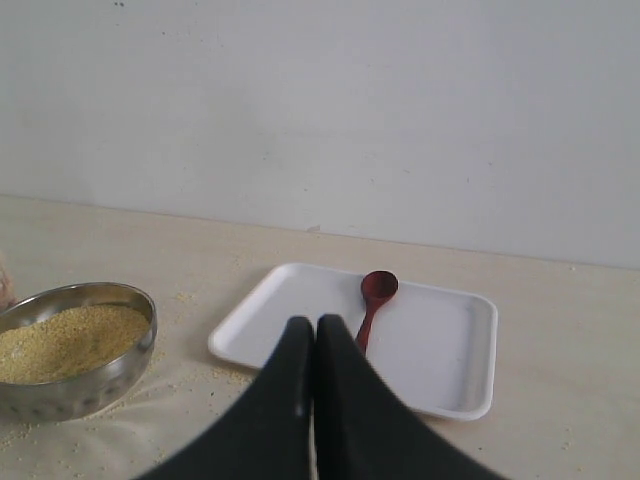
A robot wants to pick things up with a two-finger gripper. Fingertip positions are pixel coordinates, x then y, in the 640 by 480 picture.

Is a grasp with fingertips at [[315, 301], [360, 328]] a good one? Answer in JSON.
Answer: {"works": false, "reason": "slips"}

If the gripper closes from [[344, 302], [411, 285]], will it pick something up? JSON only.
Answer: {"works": true}

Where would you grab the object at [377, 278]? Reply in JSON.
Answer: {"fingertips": [[349, 294], [395, 310]]}

